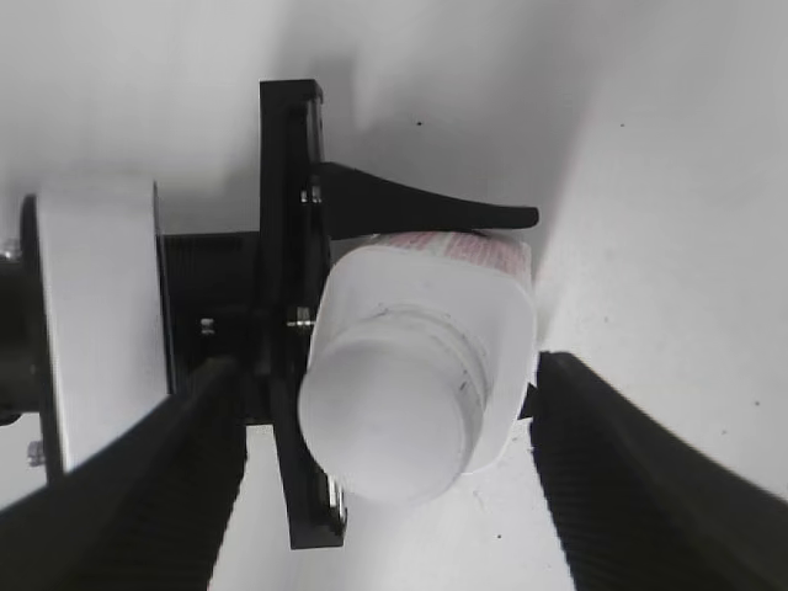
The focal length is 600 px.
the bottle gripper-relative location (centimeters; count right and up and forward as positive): 0.7, 0.5, 0.7
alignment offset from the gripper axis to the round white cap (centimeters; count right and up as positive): 0.0, -0.6
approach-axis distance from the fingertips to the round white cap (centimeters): 0.5
